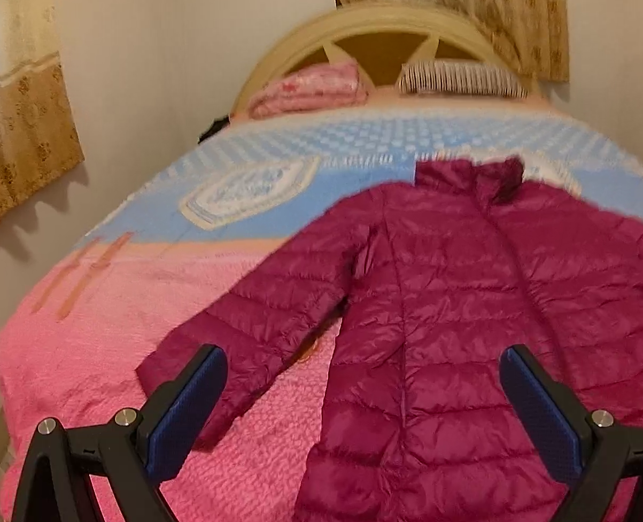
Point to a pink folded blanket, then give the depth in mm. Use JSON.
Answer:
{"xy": [311, 92], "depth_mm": 1372}

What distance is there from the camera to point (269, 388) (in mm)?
294

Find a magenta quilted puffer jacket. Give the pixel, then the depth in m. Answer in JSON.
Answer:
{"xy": [444, 311], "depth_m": 0.303}

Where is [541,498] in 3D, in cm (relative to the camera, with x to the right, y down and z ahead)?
(14.5, 17.0, 14.4)

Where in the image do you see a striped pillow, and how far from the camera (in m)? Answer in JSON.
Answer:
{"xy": [461, 79], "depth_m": 1.285}

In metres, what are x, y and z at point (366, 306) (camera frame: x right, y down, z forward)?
(0.045, 0.047, 0.330)

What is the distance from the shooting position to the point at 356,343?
291 millimetres

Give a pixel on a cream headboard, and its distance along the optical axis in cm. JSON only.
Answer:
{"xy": [386, 28], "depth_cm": 145.5}

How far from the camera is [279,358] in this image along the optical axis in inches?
12.22

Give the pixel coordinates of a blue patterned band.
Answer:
(359,151)

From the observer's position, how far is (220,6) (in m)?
1.550

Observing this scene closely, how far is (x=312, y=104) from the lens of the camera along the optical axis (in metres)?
1.363

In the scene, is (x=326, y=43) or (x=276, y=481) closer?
(x=276, y=481)

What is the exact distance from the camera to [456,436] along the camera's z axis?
0.680 feet

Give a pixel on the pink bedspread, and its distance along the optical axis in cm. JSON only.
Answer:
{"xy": [108, 365], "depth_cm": 34.4}

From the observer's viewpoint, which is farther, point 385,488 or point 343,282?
point 343,282

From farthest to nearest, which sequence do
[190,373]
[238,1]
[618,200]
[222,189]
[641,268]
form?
1. [238,1]
2. [222,189]
3. [618,200]
4. [641,268]
5. [190,373]

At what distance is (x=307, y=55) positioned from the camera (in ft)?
5.381

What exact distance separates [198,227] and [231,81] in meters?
1.692

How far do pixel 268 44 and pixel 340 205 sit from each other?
5.672ft

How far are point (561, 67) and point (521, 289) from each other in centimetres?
190.3

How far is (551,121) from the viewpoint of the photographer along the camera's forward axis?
91.6 cm

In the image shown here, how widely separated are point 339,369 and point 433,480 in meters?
0.121
